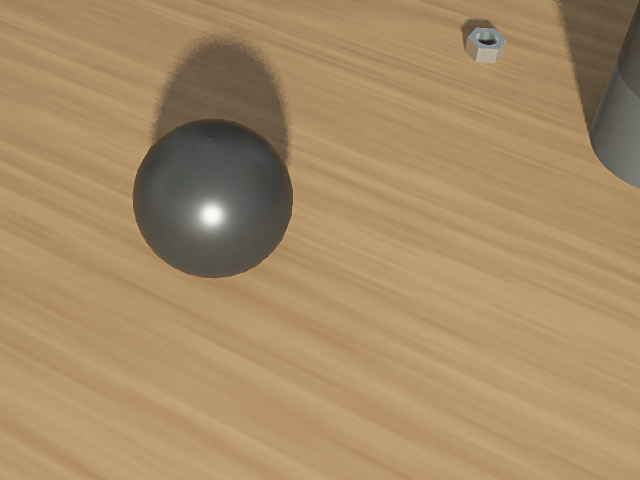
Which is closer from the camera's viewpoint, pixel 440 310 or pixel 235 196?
pixel 235 196

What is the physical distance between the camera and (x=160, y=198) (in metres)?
0.274

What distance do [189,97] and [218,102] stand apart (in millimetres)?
14

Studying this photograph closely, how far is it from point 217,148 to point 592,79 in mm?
207

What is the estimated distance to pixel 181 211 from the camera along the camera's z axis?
0.271 metres

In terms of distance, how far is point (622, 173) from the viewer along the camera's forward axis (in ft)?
1.148

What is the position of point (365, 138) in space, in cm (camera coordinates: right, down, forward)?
(2.0, -4.4, 36.3)

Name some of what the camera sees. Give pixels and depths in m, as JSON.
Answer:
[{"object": "ball", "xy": [212, 198], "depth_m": 0.270}]

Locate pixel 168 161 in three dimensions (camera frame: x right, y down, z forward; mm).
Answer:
(-50, -26, 275)

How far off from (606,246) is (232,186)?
15.3 cm

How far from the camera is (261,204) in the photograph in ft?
0.909

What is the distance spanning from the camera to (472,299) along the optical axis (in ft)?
1.014

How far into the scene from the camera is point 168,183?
27.3 cm

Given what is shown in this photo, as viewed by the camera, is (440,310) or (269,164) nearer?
(269,164)

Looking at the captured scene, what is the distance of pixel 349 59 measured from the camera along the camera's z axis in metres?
0.397

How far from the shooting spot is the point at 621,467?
0.881 feet

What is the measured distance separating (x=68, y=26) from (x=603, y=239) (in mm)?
267

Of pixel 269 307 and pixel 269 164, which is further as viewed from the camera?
pixel 269 307
